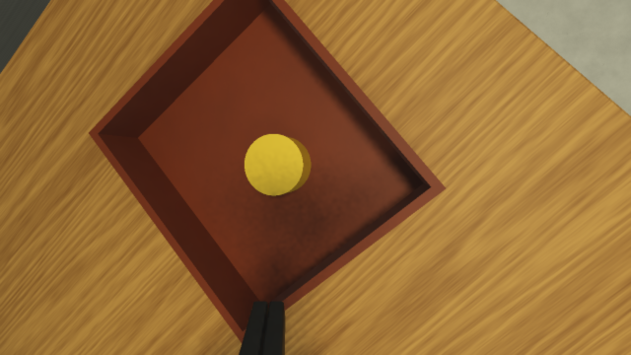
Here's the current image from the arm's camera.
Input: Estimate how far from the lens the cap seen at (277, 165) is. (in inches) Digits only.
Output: 8.7
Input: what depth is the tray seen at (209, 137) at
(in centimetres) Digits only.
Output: 25.8
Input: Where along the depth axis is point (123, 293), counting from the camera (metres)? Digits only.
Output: 0.285
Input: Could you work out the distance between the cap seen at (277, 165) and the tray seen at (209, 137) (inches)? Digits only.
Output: 2.8
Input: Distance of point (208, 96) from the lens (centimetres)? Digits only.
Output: 25.6
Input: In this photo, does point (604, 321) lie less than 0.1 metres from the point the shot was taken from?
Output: nope
